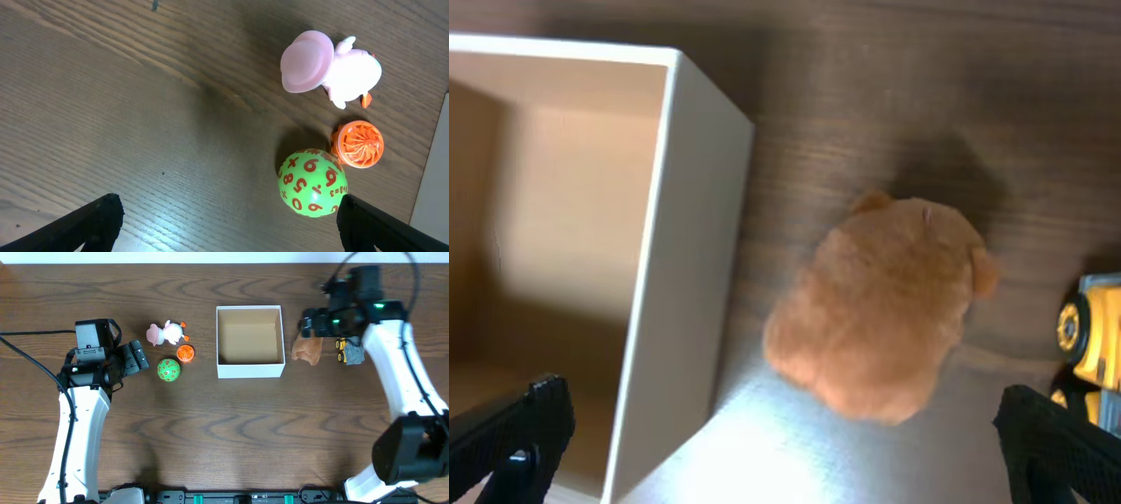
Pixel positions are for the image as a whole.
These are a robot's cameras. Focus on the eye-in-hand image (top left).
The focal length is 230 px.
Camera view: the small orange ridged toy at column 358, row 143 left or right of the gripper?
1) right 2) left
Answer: 1) right
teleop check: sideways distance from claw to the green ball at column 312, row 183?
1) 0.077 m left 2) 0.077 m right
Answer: 2) 0.077 m right
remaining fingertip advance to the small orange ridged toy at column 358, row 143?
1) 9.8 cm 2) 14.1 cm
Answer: 2) 14.1 cm
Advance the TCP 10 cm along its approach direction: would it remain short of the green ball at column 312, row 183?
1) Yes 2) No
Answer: 2) No
